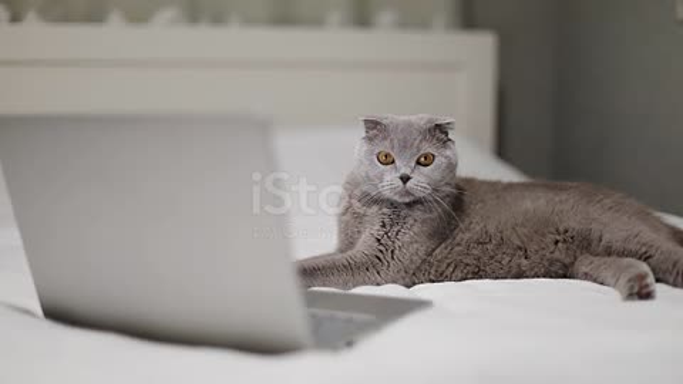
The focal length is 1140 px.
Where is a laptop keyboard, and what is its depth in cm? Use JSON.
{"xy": [339, 326], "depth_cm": 127.5}
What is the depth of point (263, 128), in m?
1.10
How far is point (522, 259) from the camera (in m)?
1.59
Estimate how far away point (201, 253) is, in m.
1.18
